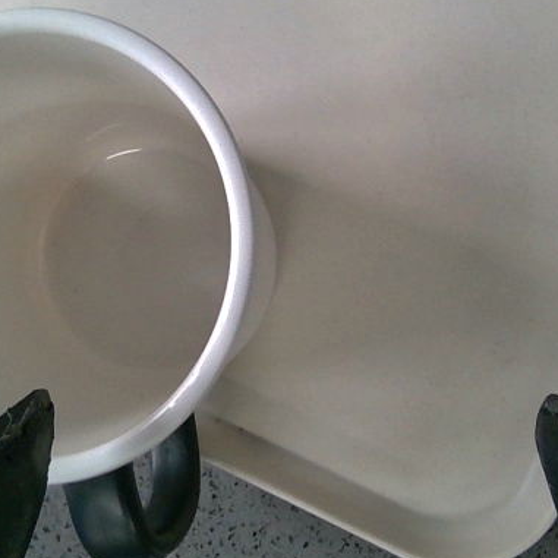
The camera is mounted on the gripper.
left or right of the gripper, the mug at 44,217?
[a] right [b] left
[b] left
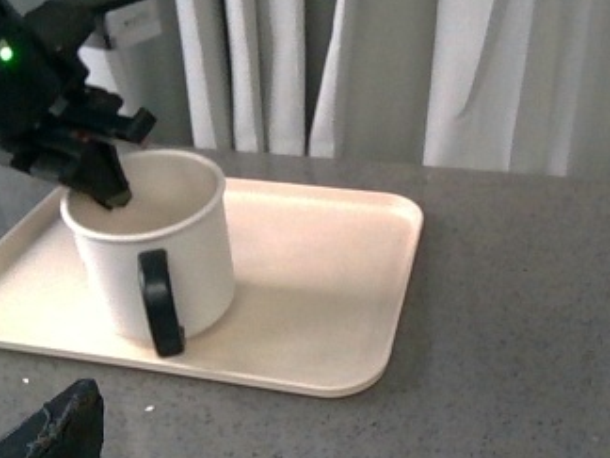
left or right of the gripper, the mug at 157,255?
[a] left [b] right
[a] left
